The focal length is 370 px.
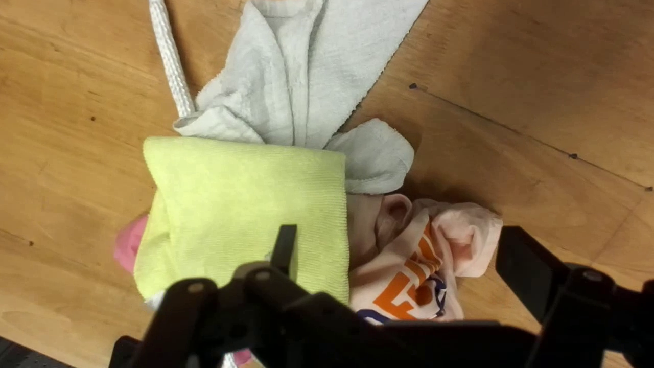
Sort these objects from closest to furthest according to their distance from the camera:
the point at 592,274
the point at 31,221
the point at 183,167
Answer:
the point at 592,274 → the point at 183,167 → the point at 31,221

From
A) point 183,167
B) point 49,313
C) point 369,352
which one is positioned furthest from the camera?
point 49,313

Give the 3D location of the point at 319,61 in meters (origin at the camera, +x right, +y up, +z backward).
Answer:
(-0.007, 0.098, -0.296)

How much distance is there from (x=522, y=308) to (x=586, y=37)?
0.798 feet

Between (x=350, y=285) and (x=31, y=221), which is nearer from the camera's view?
(x=350, y=285)

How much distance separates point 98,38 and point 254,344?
0.340 metres

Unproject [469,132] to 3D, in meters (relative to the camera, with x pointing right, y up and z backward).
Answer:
(0.119, 0.046, -0.316)

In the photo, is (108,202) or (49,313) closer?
(108,202)

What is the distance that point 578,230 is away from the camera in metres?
0.330

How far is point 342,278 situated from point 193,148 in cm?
14.3

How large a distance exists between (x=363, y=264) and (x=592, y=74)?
231mm

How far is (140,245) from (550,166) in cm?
36.0

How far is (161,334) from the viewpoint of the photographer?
0.292 feet

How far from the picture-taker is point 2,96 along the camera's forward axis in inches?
14.47

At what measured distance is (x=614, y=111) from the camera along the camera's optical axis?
0.297 metres

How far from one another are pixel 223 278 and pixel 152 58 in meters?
0.207

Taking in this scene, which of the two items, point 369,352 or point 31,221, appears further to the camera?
point 31,221

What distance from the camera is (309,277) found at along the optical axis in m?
0.257

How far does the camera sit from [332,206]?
0.864 feet

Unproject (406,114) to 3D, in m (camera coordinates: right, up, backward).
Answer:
(0.066, 0.061, -0.319)

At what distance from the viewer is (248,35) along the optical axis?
0.269 m

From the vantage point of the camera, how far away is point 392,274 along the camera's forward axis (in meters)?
0.242

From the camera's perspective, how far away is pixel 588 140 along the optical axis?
0.306 meters
